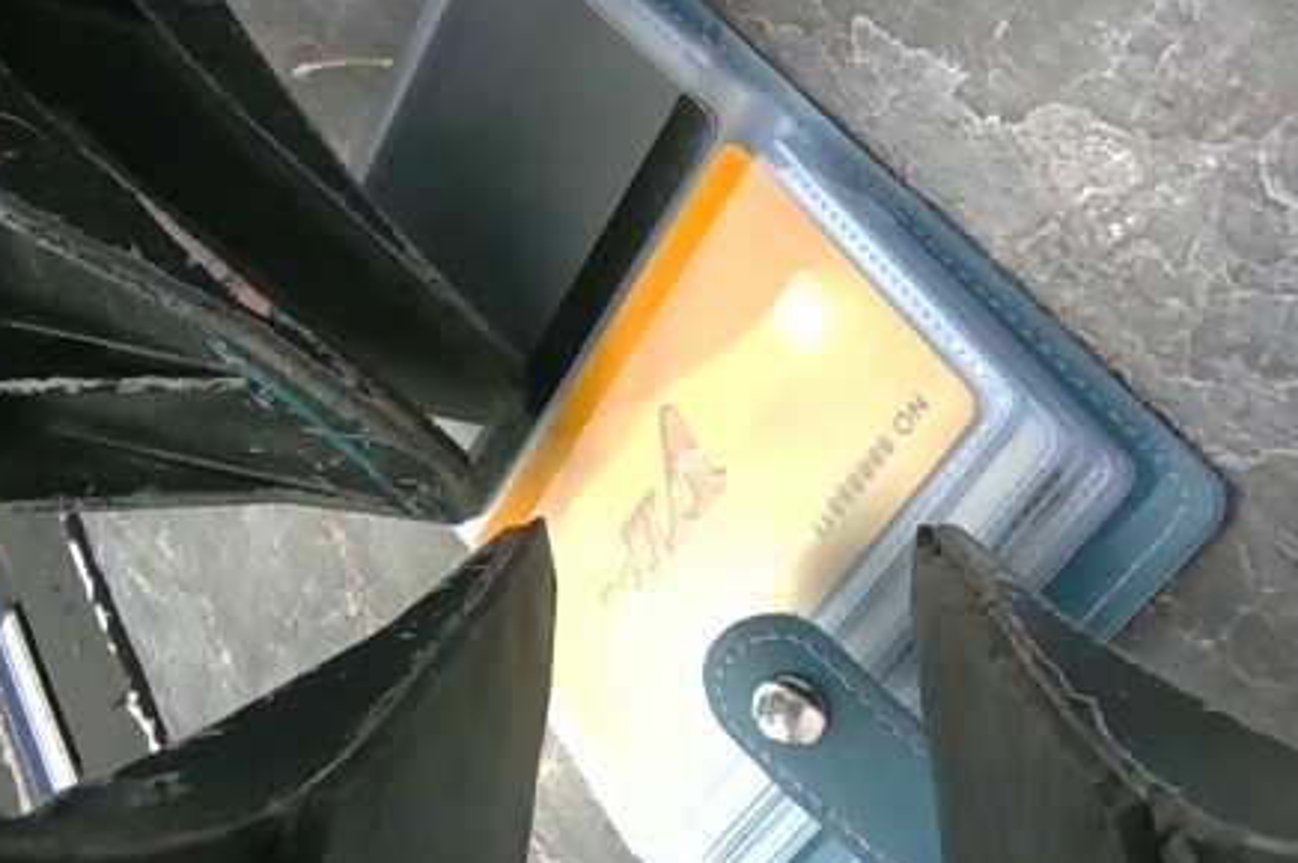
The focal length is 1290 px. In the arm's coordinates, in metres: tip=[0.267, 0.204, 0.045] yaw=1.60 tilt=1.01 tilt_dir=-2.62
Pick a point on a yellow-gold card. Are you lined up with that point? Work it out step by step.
Yellow-gold card: pixel (763, 415)
Going straight down, the gripper lands at: (834, 528)
Gap right in the image ≈ -0.012 m
Gap up in the image ≈ 0.014 m
Image right, in the arm's axes = (cos(yaw), sin(yaw)) = (cos(1.60), sin(1.60)) = (-0.029, 1.000)
Image up, in the arm's axes = (-sin(yaw), cos(yaw)) = (-1.000, -0.029)
Move = gap right × image right + gap up × image up = -0.012 × (-0.029, 1.000) + 0.014 × (-1.000, -0.029) = (-0.014, -0.012) m
Target = tip + move = (0.267, 0.204) + (-0.014, -0.012) = (0.253, 0.192) m
Distance to move = √((-0.014)² + (-0.012)²) = 0.018 m
Lined up (within 0.02 m)? 0.018 < 0.02, so yes
